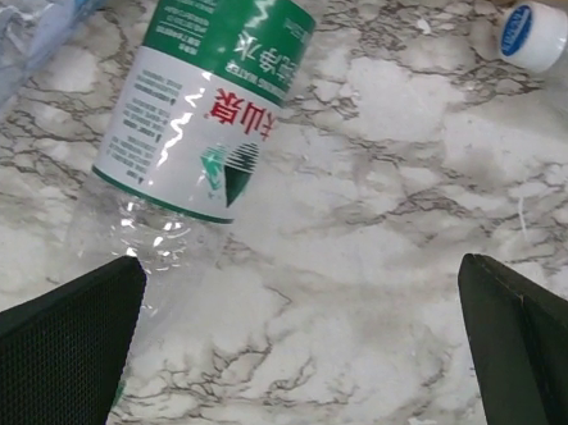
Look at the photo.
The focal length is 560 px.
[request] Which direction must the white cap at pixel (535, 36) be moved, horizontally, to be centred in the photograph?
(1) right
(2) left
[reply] 2
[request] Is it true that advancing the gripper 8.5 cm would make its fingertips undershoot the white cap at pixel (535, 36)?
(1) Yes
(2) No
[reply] 1
